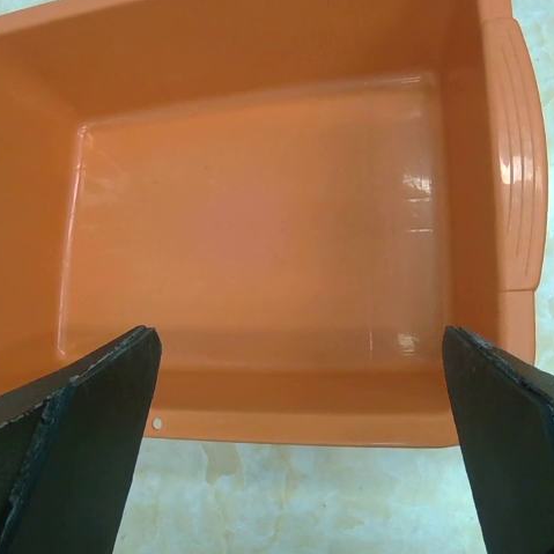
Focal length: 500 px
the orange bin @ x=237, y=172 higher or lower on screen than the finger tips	higher
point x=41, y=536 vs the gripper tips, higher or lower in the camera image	lower
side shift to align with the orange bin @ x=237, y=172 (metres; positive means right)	-0.05
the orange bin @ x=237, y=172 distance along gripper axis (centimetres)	24
